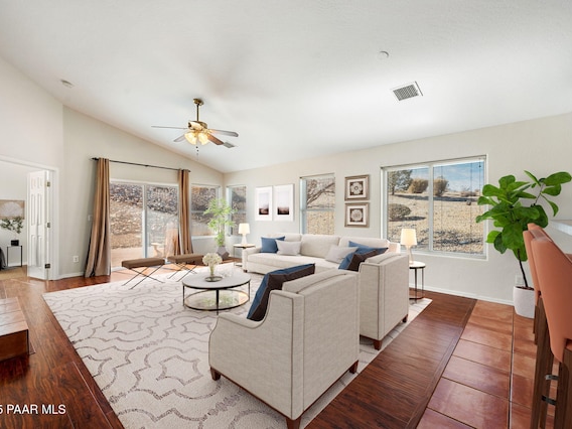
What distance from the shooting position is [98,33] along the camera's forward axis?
3.21 meters

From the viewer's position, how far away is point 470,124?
3927mm

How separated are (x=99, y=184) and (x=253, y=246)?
3.58m

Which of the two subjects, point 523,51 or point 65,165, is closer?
point 523,51

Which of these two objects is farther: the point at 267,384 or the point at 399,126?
the point at 399,126

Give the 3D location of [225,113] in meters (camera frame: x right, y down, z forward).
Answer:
(-1.08, -1.80, 4.75)

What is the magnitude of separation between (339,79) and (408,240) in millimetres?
2578

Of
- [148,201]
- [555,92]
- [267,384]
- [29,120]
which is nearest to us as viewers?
[267,384]

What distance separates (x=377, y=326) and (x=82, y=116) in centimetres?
670

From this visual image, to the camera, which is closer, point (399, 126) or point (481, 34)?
point (481, 34)

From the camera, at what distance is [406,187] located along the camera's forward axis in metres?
4.85

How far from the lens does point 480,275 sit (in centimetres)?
399

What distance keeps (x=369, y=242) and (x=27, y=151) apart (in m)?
5.90

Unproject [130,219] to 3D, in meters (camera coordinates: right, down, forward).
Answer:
(-3.72, 0.11, 6.41)

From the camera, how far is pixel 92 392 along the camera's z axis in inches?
76.1

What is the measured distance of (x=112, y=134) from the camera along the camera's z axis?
19.7ft

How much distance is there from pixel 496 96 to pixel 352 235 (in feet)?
10.2

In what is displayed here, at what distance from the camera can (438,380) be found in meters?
2.10

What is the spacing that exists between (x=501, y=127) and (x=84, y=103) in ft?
23.4

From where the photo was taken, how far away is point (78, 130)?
218 inches

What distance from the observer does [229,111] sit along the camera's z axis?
4.66 metres

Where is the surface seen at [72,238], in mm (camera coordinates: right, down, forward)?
(-4391, 485, 5517)

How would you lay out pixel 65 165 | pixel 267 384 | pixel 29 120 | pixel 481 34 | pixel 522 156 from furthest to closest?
pixel 65 165
pixel 29 120
pixel 522 156
pixel 481 34
pixel 267 384
